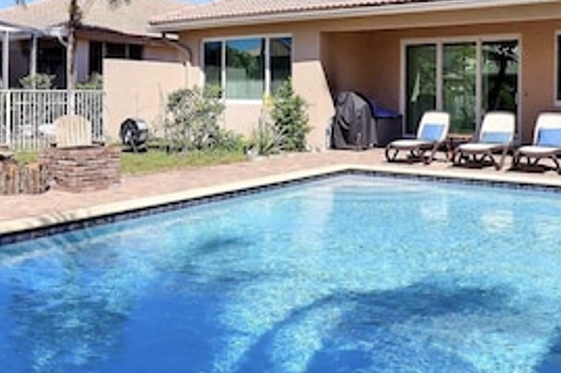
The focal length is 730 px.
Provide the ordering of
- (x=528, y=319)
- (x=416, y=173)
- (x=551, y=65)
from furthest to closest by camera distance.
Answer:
1. (x=551, y=65)
2. (x=416, y=173)
3. (x=528, y=319)

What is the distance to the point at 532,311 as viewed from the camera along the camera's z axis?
20.9 ft

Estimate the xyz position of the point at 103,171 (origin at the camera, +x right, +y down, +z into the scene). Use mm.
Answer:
(-2764, -232, 11147)

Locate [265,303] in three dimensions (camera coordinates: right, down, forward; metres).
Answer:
(-0.14, 1.03, 6.54)

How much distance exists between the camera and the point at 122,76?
18.0 metres

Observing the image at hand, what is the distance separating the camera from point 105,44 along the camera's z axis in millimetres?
27523

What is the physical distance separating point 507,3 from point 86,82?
1577cm

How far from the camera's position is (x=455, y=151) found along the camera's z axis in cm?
1477

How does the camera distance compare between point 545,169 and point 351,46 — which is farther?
point 351,46

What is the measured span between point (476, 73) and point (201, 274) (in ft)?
40.2

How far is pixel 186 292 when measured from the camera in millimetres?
6742

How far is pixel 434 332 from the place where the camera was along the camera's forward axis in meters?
5.86

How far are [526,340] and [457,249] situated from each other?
297cm

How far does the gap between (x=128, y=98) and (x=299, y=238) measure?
1039cm

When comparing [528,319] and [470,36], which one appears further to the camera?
[470,36]

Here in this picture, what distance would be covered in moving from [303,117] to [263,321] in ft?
38.0

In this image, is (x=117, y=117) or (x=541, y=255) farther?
(x=117, y=117)

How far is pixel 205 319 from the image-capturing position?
6.06m

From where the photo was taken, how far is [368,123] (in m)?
17.2

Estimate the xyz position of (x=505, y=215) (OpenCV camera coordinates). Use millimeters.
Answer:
(3169, 398, 10593)

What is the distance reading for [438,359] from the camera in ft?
17.4

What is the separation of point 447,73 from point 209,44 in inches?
250

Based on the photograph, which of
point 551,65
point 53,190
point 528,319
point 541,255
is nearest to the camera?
point 528,319
